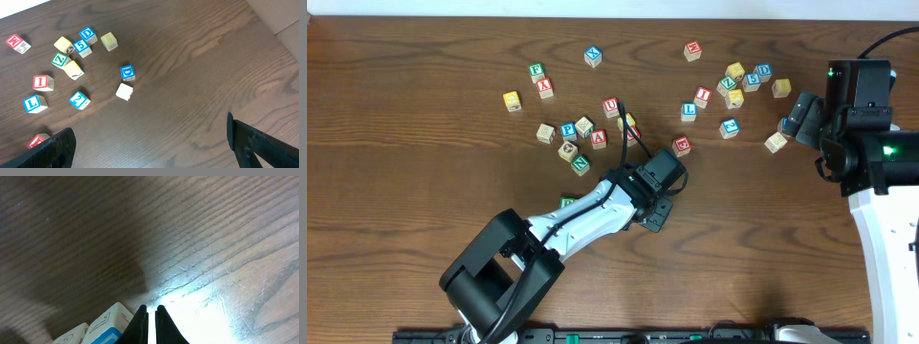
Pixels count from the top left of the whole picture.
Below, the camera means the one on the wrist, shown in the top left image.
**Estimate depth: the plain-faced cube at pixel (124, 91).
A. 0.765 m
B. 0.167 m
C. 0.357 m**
C

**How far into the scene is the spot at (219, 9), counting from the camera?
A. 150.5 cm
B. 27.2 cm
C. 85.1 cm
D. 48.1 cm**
D

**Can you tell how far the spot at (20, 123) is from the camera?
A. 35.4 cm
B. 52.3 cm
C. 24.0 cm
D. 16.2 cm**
A

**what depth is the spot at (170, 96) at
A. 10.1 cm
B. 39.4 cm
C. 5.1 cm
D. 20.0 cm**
B

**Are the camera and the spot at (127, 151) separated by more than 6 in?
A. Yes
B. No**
A

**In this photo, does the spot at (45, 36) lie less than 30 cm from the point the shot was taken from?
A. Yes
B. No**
B

